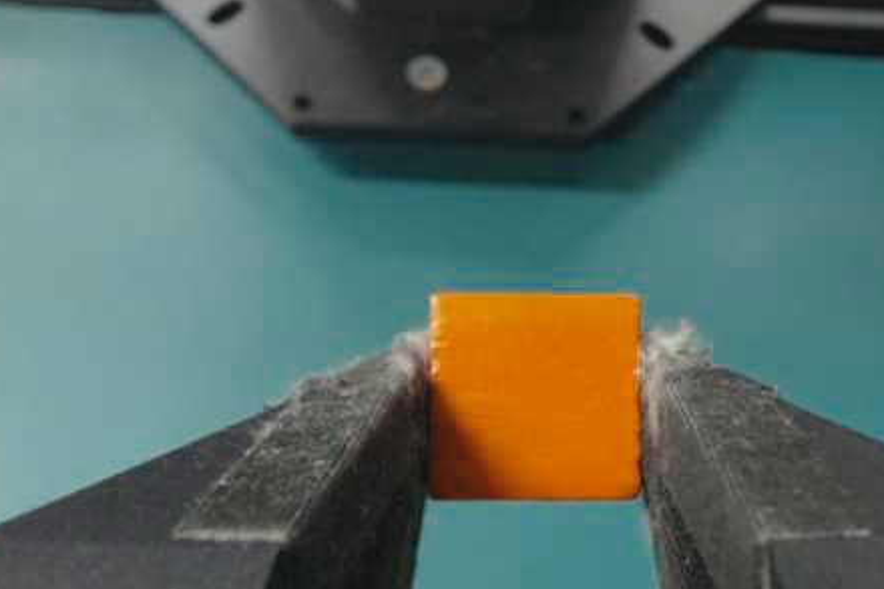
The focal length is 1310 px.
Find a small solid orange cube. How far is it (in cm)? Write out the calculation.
Location: (533, 395)
Edge pixels: (534, 294), (534, 499)
Size in the image = 499 - 294 = 205 px
Real size ≈ 2.5 cm
Depth = focal length × real size / size in the image = 1310 × 2.5 / 205 = 16.0 cm
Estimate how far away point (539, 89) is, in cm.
34.9
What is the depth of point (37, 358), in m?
0.319
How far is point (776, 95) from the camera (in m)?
0.382
